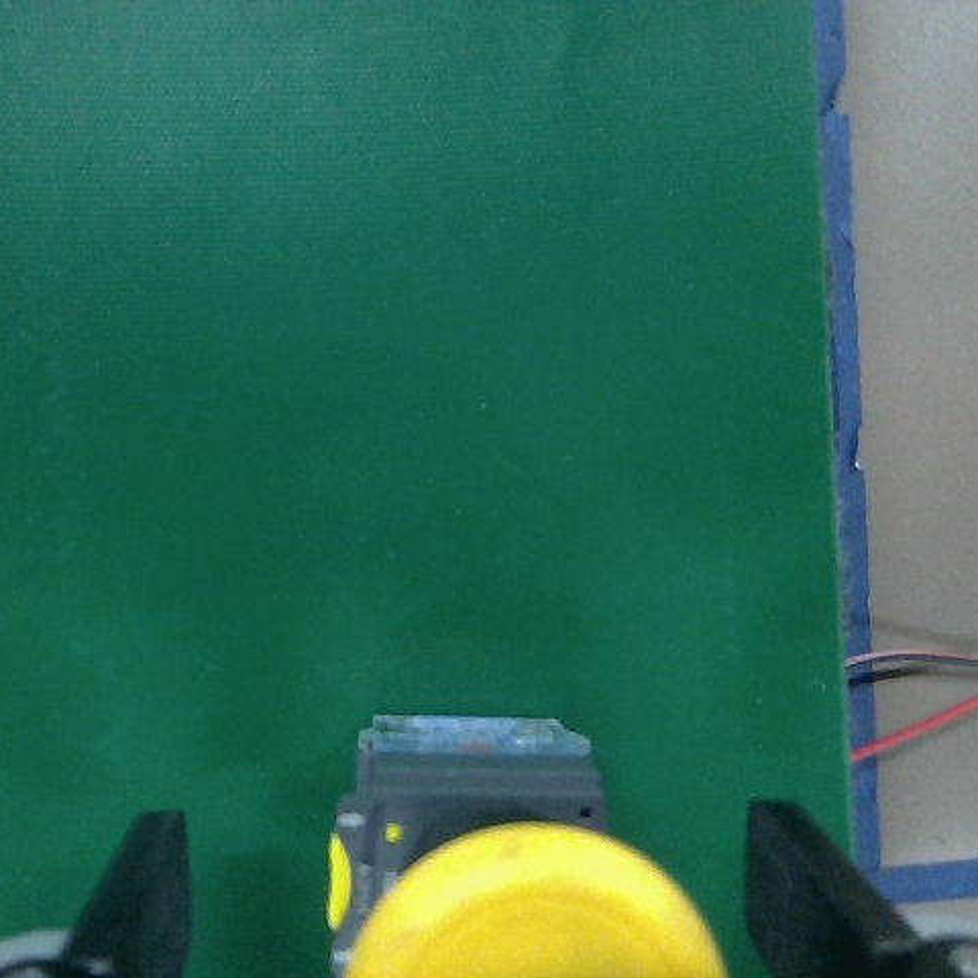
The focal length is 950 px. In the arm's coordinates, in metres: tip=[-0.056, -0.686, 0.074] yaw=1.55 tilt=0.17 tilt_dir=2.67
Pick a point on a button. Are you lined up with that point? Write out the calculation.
Button: at (532, 897)
Where the gripper would land: (461, 832)
Offset right in the image ~ 0.004 m
Offset up in the image ~ 0.003 m
Image right, in the arm's axes = (cos(yaw), sin(yaw)) = (cos(1.55), sin(1.55)) = (0.021, 1.000)
Image up, in the arm's axes = (-sin(yaw), cos(yaw)) = (-1.000, 0.021)
Move = offset right * image right + offset up * image up = 0.004 * (0.021, 1.000) + 0.003 * (-1.000, 0.021) = (-0.003, 0.004) m
Goal = tip + move = (-0.056, -0.686) + (-0.003, 0.004) = (-0.059, -0.682) m
Distance to move = sqrt((-0.003)**2 + 0.004**2) = 0.005 m
Lined up (within 0.02 m)? 0.005 < 0.02, so yes
